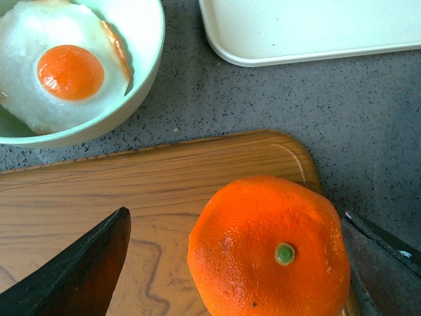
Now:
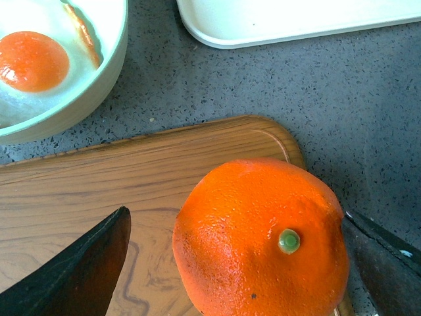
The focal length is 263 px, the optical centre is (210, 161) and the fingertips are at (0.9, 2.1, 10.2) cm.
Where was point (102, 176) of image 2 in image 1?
[130, 181]
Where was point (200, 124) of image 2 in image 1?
[221, 136]
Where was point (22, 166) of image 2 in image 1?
[56, 167]
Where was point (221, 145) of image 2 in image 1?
[241, 156]
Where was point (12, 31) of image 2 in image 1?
[55, 44]
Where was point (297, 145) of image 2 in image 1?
[311, 160]
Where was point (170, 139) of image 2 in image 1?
[193, 149]
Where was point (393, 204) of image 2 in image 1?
[401, 220]
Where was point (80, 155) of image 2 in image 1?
[110, 160]
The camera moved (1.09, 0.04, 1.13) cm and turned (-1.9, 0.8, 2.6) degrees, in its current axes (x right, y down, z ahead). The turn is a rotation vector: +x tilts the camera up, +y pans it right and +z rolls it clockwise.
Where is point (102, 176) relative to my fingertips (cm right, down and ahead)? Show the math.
Match in image 1: (130, 181)
Lens distortion: small
Without the rotation = (130, 181) rotated by (1.9, -0.8, -2.6) degrees = (127, 176)
Parallax in x = 127 - 102 = 25 px
Pixels from centre = 127 - 210 = -83 px
Depth = (focal length · move right - pixels from centre · move ahead) / parallax = (263 · 1.09 - (-83) · 1.13) / 25 = (286.67 - (-93.79)) / 25 = 380.46 / 25 = 15.2 cm
Right of the camera = (x - centre x) · depth / focal length = (102 - 210) · 15.2 / 263 = -6.2 cm
Down from the camera = (y - centre y) · depth / focal length = (176 - 161) · 15.2 / 263 = 0.9 cm
Offset = (right, down, depth) - fingertips = (-6.2, 0.9, 15.2) - (0.9, 2.1, 10.2) = (-7.1, -1.2, 5.0) cm
Between the fingers? no
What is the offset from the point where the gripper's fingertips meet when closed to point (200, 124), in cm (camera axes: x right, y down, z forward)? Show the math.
Match in image 1: (221, 136)
Lens distortion: small
Without the rotation = (221, 136) rotated by (1.9, -0.8, -2.6) degrees = (216, 127)
Parallax in x = 216 - 200 = 16 px
Pixels from centre = 216 - 210 = 6 px
Depth = (focal length · move right - pixels from centre · move ahead) / parallax = (263 · 1.09 - 6 · 1.13) / 16 = (286.67 - 6.78) / 16 = 279.89 / 16 = 17.5 cm
Right of the camera = (x - centre x) · depth / focal length = (200 - 210) · 17.5 / 263 = -0.7 cm
Down from the camera = (y - centre y) · depth / focal length = (124 - 161) · 17.5 / 263 = -2.5 cm
Offset = (right, down, depth) - fingertips = (-0.7, -2.5, 17.5) - (0.9, 2.1, 10.2) = (-1.6, -4.6, 7.3) cm
Between the fingers? no
